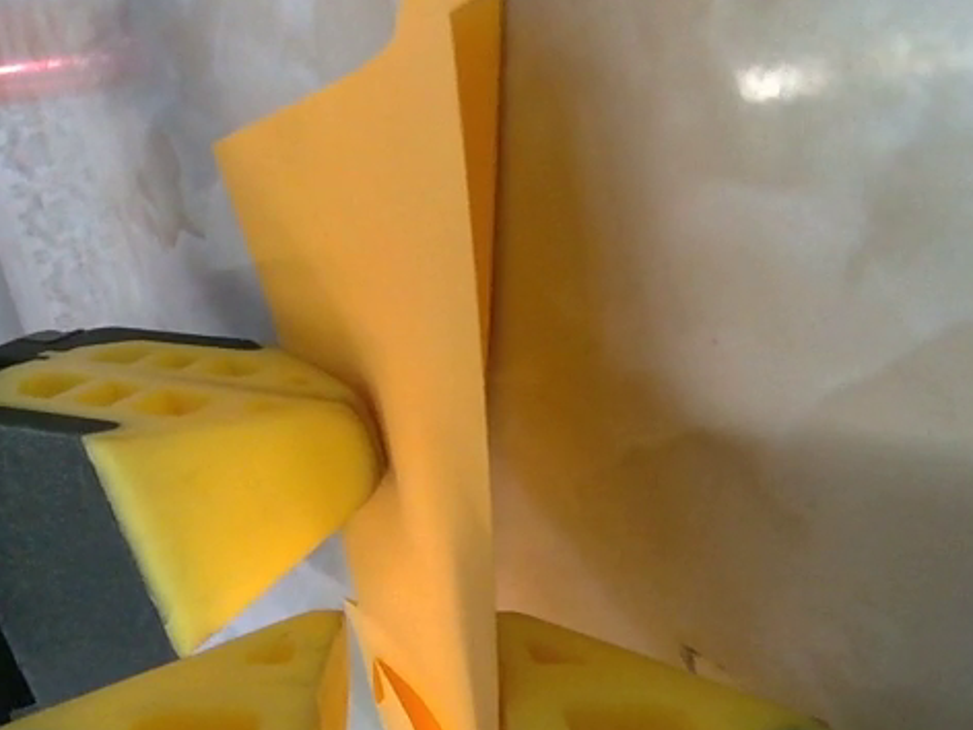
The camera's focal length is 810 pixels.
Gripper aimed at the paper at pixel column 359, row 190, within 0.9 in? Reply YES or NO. NO
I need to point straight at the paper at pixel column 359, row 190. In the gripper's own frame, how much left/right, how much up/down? 0.7 cm left; 4.6 cm up
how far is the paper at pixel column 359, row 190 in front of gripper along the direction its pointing 3.0 cm
